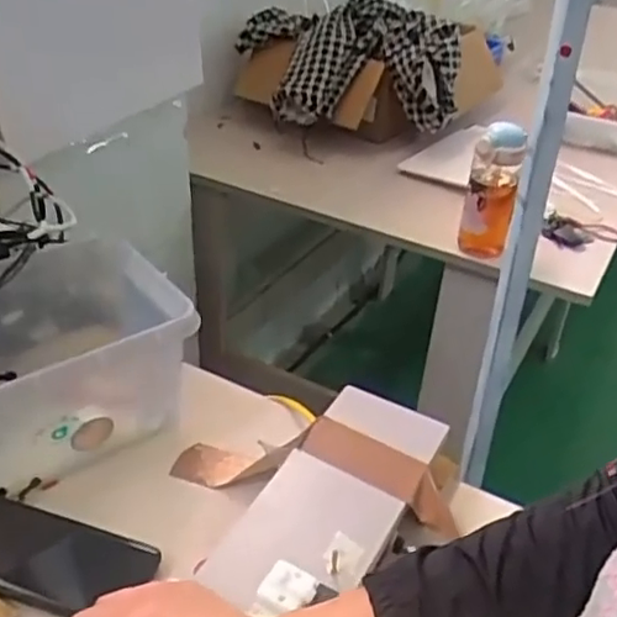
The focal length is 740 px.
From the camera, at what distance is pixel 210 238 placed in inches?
59.80

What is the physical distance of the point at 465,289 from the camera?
119.5cm

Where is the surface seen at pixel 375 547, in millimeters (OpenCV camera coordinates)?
(54, 191, 587)

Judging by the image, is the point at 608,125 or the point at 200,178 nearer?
the point at 200,178

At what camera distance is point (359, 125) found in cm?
149.7

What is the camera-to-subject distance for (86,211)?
1.27 m

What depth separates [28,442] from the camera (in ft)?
2.22

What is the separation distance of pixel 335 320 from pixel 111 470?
198.3 cm

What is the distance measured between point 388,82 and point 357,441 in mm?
973

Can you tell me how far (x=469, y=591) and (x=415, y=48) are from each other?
47.57 inches

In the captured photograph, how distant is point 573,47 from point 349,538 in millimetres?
490

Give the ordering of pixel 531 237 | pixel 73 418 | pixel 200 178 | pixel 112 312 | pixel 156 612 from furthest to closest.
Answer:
pixel 200 178 → pixel 112 312 → pixel 531 237 → pixel 73 418 → pixel 156 612

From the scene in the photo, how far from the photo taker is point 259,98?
5.338 feet

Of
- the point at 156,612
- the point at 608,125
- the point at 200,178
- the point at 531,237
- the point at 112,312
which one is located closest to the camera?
the point at 156,612

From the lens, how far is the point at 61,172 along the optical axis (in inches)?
45.28

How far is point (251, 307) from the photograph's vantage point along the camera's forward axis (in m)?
1.83

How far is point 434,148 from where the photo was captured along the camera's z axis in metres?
1.47

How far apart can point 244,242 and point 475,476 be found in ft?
2.79

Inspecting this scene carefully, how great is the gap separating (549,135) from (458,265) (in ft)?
1.52

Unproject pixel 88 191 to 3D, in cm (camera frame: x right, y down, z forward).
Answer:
(-35.8, -19.0, 121.8)

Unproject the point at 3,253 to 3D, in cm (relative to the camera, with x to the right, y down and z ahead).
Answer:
(-32.1, -5.8, 79.0)

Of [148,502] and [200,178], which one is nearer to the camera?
[148,502]

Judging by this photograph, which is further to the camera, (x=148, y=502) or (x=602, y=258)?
(x=602, y=258)
